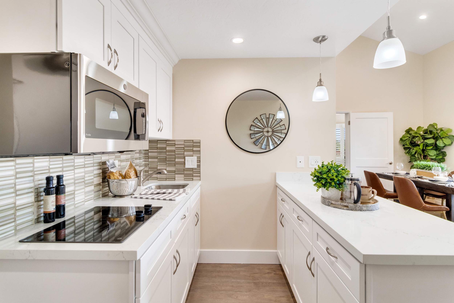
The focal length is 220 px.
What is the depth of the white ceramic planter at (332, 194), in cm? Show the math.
Endpoints: (321, 193), (341, 195)
Real size ≈ 13.7 cm
Apparent size = √((341 - 321)² + (195 - 193)²) = 20 px
Depth = focal length × real size / apparent size = 220 × 13.7 / 20 = 150.7 cm
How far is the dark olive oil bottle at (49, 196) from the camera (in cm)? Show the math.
Endpoints: (49, 176), (49, 222)
Real size ≈ 24.0 cm
Apparent size = 222 - 176 = 46 px
Depth = focal length × real size / apparent size = 220 × 24.0 / 46 = 114.8 cm
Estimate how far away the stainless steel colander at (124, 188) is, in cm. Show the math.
Endpoints: (108, 186), (138, 185)
Real size ≈ 22.6 cm
Apparent size = √((138 - 108)² + (186 - 185)²) = 30 px
Depth = focal length × real size / apparent size = 220 × 22.6 / 30 = 165.7 cm
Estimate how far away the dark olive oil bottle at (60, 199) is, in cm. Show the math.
Endpoints: (60, 174), (60, 218)
Real size ≈ 23.4 cm
Apparent size = 218 - 174 = 44 px
Depth = focal length × real size / apparent size = 220 × 23.4 / 44 = 117.0 cm
